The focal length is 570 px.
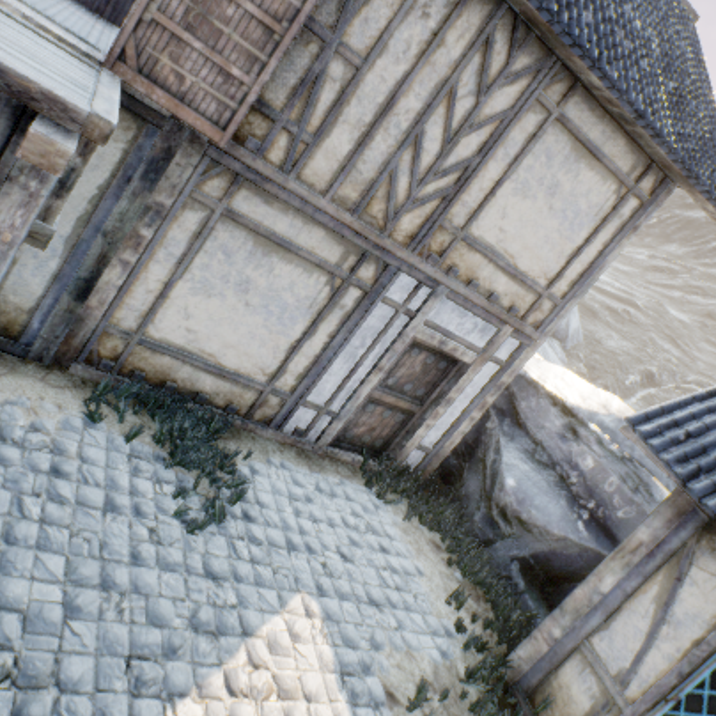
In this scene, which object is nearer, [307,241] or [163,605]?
[163,605]

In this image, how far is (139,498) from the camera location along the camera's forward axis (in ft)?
18.0

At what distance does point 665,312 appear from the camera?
5354 cm

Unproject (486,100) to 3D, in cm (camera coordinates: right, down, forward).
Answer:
(141, -285, 594)

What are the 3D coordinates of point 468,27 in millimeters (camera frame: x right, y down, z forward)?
(1141, -3405, 5443)

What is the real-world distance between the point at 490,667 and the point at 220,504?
351 centimetres

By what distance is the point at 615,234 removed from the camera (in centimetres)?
778

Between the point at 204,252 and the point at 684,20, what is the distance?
29.0 ft

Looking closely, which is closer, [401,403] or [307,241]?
[307,241]

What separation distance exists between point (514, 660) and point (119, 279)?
601 cm

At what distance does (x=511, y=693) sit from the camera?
266 inches

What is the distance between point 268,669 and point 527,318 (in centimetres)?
536

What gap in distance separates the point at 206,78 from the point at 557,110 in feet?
13.2

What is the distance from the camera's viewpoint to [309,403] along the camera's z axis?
764 cm

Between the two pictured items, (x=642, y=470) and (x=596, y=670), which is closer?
(x=596, y=670)

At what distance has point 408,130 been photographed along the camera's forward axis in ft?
19.3

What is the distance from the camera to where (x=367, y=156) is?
5910mm

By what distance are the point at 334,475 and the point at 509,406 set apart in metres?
3.56

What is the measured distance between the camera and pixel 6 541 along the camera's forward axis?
14.3 ft

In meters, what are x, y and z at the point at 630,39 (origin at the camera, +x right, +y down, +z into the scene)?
(3.24, -3.80, 6.38)

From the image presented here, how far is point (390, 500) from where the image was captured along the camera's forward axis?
27.3ft

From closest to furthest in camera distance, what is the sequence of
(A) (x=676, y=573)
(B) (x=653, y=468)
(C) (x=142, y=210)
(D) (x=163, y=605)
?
1. (D) (x=163, y=605)
2. (C) (x=142, y=210)
3. (A) (x=676, y=573)
4. (B) (x=653, y=468)

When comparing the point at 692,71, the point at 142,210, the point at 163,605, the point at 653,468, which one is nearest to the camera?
the point at 163,605
